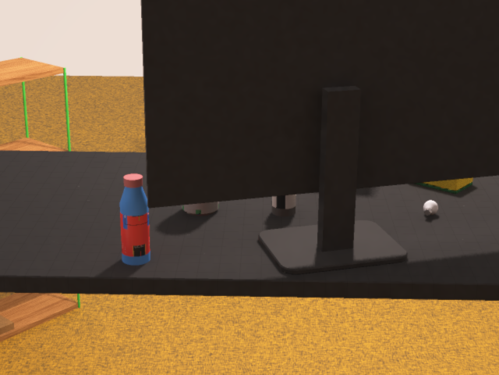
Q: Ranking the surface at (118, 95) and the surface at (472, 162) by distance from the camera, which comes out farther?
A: The surface at (118, 95).
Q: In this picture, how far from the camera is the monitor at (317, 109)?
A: 1.48 m.
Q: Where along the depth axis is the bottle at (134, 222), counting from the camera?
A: 1.48 m.
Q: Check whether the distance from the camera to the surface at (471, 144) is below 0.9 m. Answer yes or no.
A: No.
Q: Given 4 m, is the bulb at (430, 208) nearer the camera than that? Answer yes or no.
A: Yes.
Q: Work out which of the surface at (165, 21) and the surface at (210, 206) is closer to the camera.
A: The surface at (165, 21).
